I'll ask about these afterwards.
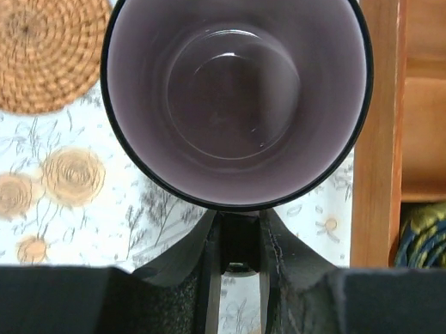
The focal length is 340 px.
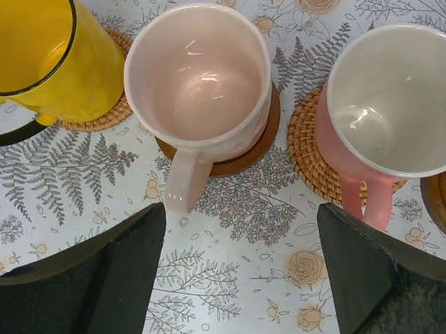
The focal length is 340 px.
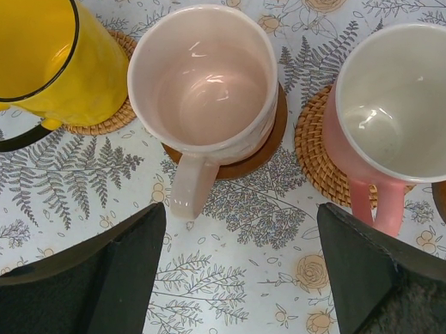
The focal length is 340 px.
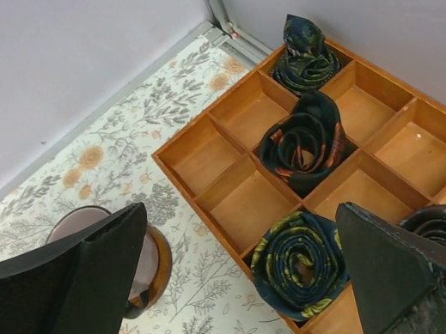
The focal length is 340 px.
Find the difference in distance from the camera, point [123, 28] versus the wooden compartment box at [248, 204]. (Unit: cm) Around 11.9 cm.
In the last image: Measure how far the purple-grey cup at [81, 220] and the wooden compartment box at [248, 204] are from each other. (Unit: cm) Around 18.2 cm.
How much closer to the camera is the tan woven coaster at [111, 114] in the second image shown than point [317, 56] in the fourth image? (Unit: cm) 8.8 cm.
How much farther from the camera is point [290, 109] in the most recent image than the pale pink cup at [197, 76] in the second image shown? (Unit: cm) 14.8 cm.
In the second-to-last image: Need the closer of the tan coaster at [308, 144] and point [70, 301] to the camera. Point [70, 301].
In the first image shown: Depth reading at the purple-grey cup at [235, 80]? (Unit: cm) Around 15.2 cm.
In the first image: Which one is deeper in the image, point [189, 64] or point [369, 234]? Point [369, 234].
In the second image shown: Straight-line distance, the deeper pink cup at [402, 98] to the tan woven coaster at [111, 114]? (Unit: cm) Around 23.2 cm.
